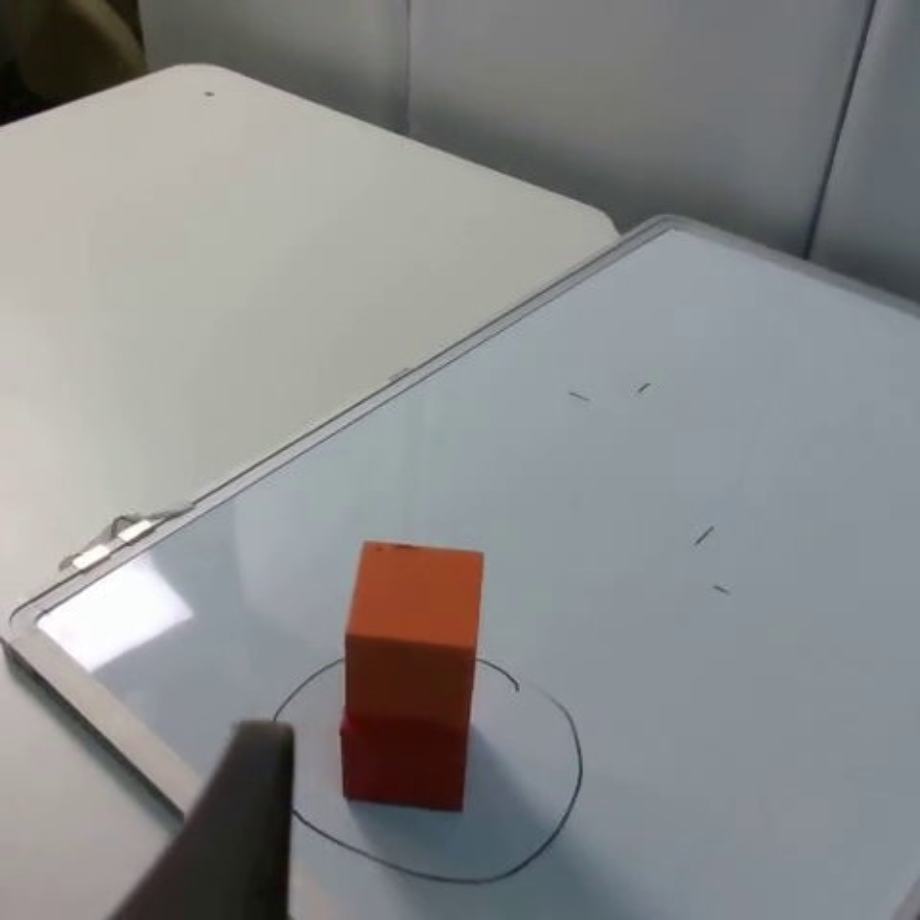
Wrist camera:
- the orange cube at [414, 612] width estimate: 4.7 cm
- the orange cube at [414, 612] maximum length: 6.6 cm
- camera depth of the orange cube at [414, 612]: 43.4 cm
